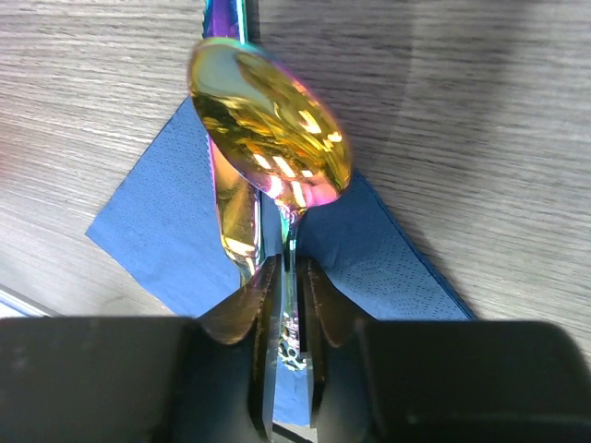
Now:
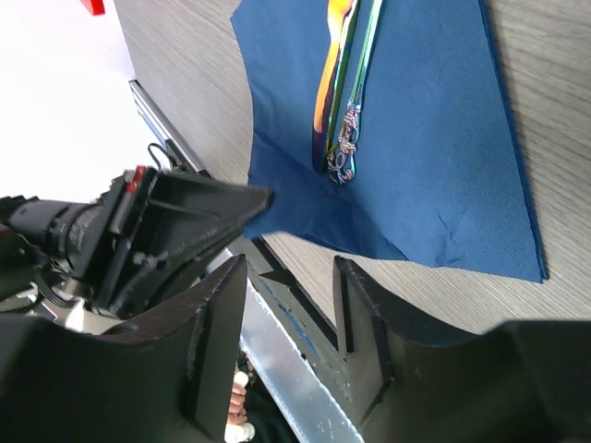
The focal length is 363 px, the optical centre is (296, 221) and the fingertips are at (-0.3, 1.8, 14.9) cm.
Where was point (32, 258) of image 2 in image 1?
out of view
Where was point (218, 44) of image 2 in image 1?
[77, 250]
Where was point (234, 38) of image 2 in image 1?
[97, 247]
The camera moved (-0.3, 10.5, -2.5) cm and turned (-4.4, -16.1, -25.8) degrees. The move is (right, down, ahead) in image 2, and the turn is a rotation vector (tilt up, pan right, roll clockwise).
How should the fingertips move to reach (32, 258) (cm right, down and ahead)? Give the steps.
Match in image 1: out of view, so can't triangulate
Depth ≈ 24.4 cm
Right of the camera ≈ -18.0 cm
Down from the camera ≈ 2.6 cm
From the fingertips = (right, down, depth) - fingertips = (-18.0, 2.6, 24.4) - (-0.3, 1.8, 14.9) = (-17.7, 0.8, 9.5) cm
Between the fingers? no
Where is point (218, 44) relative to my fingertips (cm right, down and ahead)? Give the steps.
Match in image 1: (77, 250)
Lens distortion: small
Without the rotation = (77, 250) rotated by (4.4, 16.1, 25.8) degrees = (209, 155)
Disparity in y = 155 - 44 = 111 px
Pixels from centre = 155 - 221 = -66 px
Depth = (focal length · move down - pixels from centre · move ahead) / disparity = (363 · 10.5 - (-66) · (-2.5)) / 111 = (3811.5 - 165) / 111 = 3646.5 / 111 = 32.9 cm
Right of the camera ≈ -7.2 cm
Down from the camera ≈ -16.1 cm
From the fingertips = (right, down, depth) - fingertips = (-7.2, -16.1, 32.9) - (-0.3, 1.8, 14.9) = (-6.9, -17.9, 18.0) cm
Between the fingers? no
